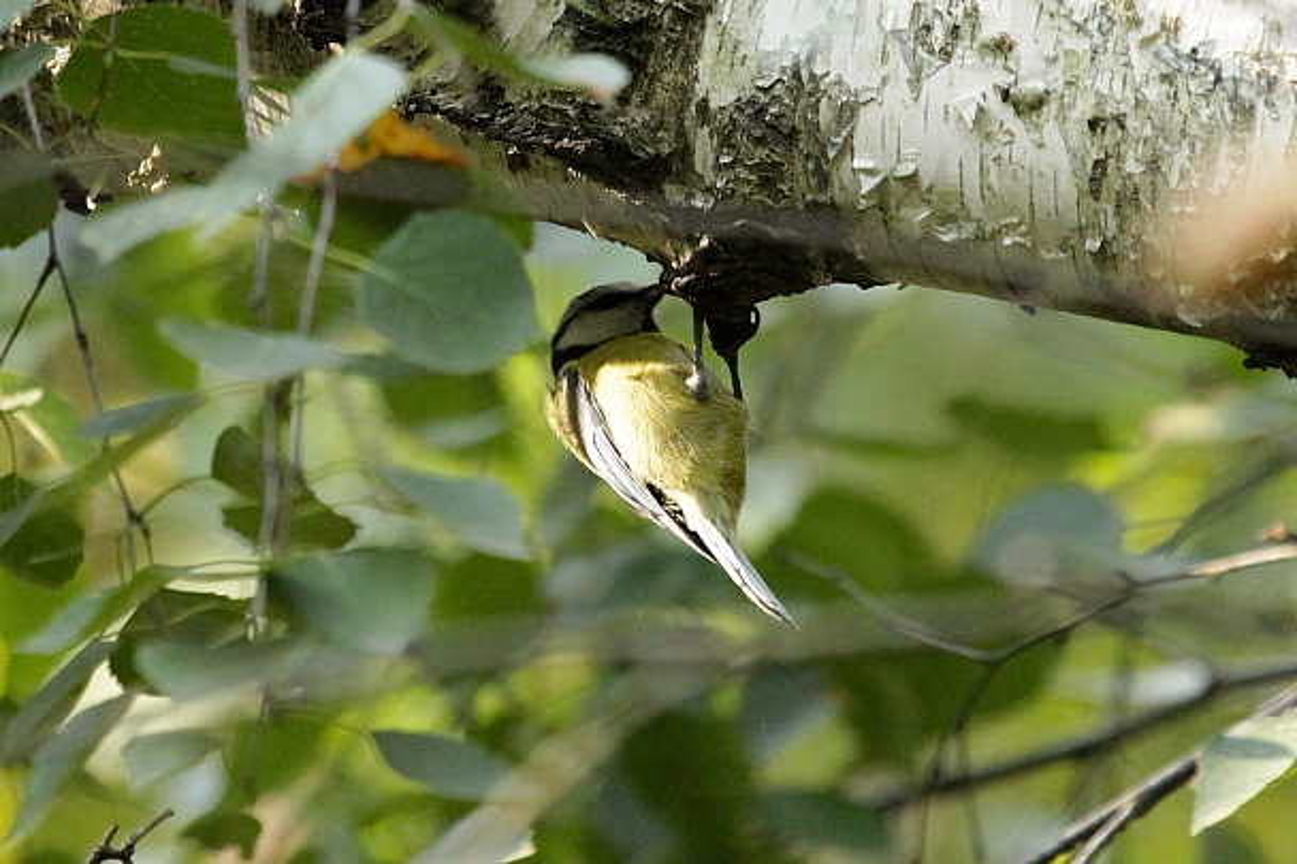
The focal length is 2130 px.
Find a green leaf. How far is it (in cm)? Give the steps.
Pixel: (265, 161)
Opposite edges: (103, 254), (402, 71)
Size in pixels = √((402 − 103)² + (254 − 71)²) = 351 px
Real size ≈ 7.5 cm
Depth = focal length × real size ÷ size in pixels = 2130 × 7.5 ÷ 351 = 45.5 cm
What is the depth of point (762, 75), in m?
0.552
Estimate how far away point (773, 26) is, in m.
0.553
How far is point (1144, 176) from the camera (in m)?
0.522
